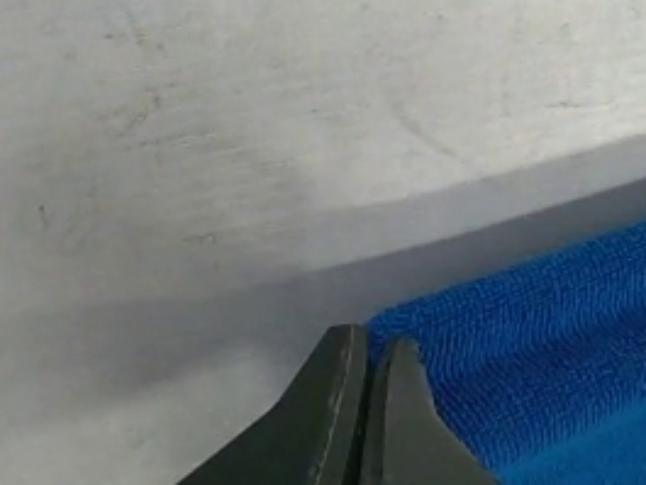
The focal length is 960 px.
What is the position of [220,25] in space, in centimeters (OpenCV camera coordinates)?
(-1.6, -3.4, 15.2)

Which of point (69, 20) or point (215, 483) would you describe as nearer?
point (215, 483)

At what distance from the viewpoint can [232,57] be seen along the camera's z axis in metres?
0.15

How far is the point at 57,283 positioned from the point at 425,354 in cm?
6.2

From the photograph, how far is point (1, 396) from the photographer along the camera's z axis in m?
0.16

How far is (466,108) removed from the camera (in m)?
0.17

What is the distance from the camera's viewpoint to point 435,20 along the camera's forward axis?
0.16 meters

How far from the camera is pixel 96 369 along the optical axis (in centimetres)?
16.4

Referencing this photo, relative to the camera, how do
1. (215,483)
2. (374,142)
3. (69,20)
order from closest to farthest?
(215,483)
(69,20)
(374,142)

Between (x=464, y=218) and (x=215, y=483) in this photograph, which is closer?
(x=215, y=483)

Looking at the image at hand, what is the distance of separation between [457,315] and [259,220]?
1.52 inches

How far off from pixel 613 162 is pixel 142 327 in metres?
0.09

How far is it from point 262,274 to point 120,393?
0.103 feet

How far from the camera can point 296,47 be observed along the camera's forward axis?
0.514 ft

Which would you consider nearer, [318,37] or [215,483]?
[215,483]

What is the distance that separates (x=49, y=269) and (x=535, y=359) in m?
0.09

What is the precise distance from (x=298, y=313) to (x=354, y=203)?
0.02 metres

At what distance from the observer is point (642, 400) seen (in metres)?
0.18

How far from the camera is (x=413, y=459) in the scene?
9.2 centimetres

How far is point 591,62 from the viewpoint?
175 mm

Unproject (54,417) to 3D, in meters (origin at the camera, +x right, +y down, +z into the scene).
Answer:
(-0.045, 0.029, 0.164)

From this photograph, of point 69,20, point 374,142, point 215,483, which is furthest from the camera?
point 374,142

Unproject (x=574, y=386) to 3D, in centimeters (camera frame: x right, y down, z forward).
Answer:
(4.6, 2.7, 17.4)
